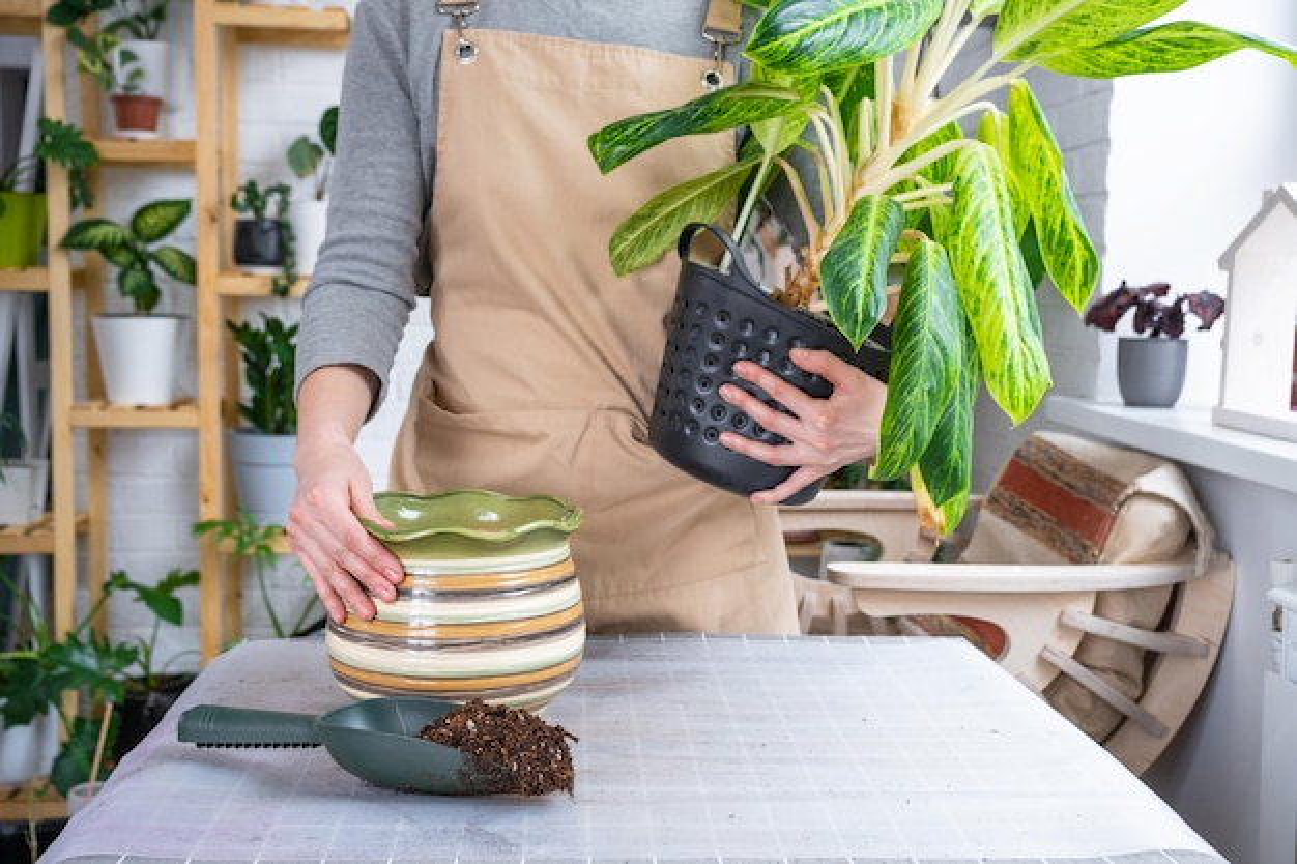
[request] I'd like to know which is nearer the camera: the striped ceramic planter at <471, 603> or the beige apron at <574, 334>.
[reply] The striped ceramic planter is the nearer one.
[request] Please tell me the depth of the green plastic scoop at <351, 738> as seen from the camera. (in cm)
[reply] I'd say 143.6cm.
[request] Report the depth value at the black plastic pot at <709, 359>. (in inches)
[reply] I'd say 65.6in.
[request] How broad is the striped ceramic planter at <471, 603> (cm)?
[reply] Just about 19.3cm.
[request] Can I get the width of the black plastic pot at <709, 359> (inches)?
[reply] Around 7.2in across.
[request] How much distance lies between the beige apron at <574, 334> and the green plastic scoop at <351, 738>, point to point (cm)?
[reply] Looks like 60.0cm.
